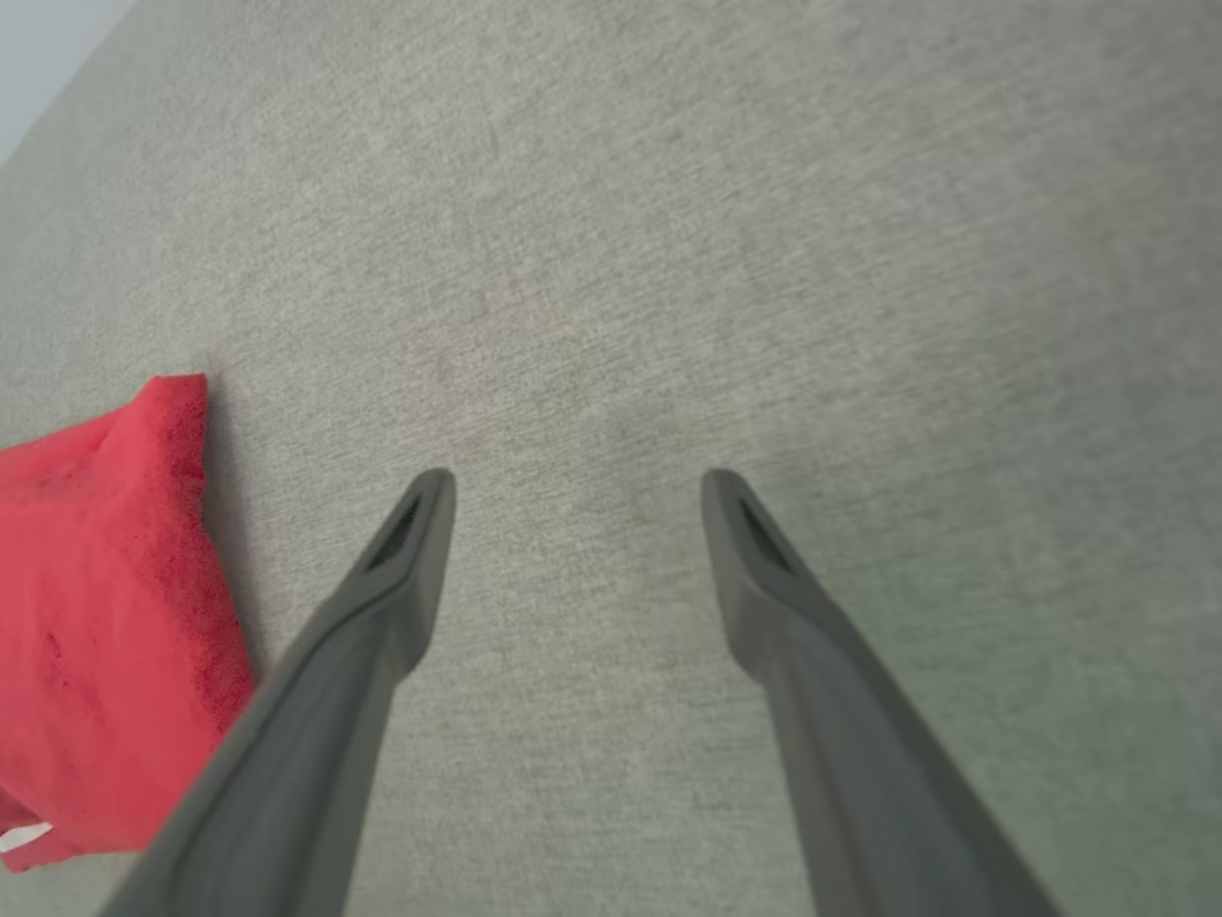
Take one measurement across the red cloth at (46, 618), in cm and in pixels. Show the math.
Actual size ~ 16.6 cm
Edge pixels: (19, 446), (83, 852)
Apparent size = sqrt((83 - 19)**2 + (852 - 446)**2) = 411 px
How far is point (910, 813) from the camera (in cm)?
5.6
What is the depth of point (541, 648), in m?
0.152
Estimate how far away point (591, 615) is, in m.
0.146
